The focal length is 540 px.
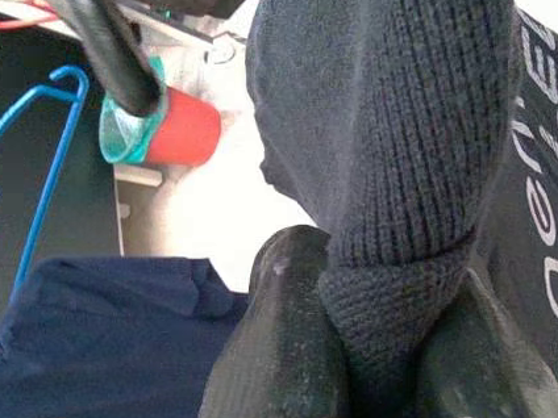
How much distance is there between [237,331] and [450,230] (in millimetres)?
30

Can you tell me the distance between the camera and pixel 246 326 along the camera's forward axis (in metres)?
0.068

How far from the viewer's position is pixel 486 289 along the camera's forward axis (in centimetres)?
7.0

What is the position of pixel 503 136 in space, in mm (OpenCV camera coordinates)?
(25, -8, 58)

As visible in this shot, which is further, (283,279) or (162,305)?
(162,305)

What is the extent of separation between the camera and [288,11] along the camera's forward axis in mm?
105

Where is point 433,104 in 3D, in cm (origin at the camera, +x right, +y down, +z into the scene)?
(1.7, -1.1, 5.7)

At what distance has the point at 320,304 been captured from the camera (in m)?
0.065

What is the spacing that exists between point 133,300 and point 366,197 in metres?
0.493

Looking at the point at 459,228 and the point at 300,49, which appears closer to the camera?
the point at 459,228

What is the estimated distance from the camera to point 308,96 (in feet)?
0.356

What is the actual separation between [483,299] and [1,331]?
498 millimetres

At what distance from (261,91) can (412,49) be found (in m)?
0.074

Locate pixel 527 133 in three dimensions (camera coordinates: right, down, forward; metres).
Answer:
(0.107, -0.033, 0.221)

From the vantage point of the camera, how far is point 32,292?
1.567 feet

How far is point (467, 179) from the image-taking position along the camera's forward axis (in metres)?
0.058

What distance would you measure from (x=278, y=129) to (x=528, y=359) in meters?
0.083

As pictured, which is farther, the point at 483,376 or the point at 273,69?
the point at 273,69

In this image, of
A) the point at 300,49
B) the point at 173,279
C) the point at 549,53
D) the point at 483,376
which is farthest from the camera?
the point at 173,279

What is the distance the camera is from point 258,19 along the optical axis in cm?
11.6

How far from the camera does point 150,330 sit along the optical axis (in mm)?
537

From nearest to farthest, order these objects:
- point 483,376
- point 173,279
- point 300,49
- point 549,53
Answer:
point 483,376, point 300,49, point 549,53, point 173,279

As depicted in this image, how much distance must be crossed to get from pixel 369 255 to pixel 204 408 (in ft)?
0.086
